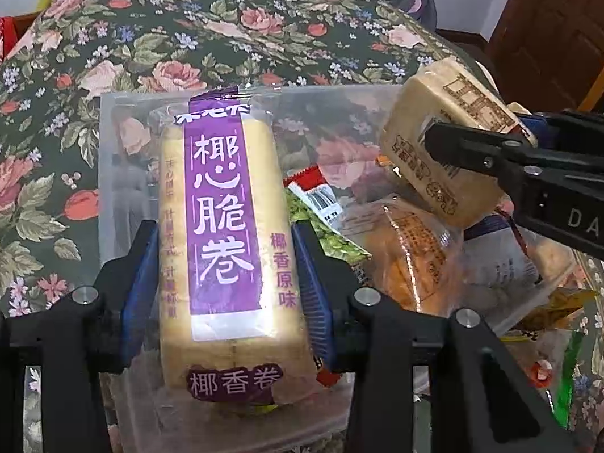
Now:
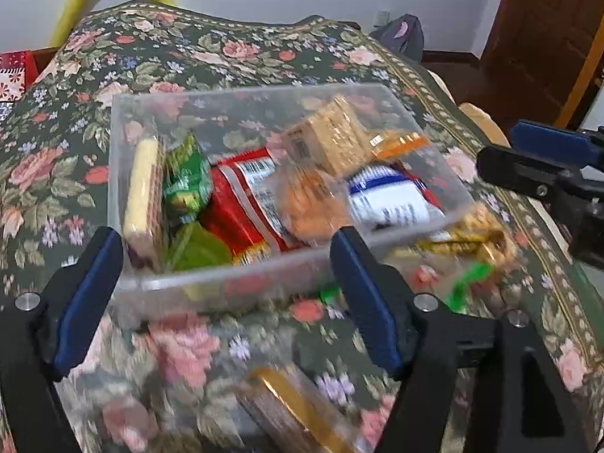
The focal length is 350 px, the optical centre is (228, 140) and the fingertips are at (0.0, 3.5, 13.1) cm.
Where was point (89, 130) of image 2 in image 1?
[70, 133]
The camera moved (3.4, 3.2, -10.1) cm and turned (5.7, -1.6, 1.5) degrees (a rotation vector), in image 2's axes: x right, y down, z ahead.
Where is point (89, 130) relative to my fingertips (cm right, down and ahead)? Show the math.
Same point in image 1: (70, 133)
Lens distortion: small
With the camera's turn undone = (70, 133) rotated by (-5.7, 1.6, -1.5) degrees = (81, 172)
Disparity in y = 172 - 130 = 42 px
Pixels from centre = 172 - 140 = 32 px
Depth = (focal length * move down - pixels from centre * move ahead) / disparity = (350 * 3.2 - 32 * (-10.1)) / 42 = (1120 - (-323.2)) / 42 = 1443.2 / 42 = 34.4 cm
Right of the camera ≈ -14.5 cm
Down from the camera ≈ -1.0 cm
From the fingertips = (right, down, depth) - fingertips = (-14.5, -1.0, 34.4) - (0.0, 3.5, 13.1) = (-14.5, -4.5, 21.3) cm
Between the fingers? no
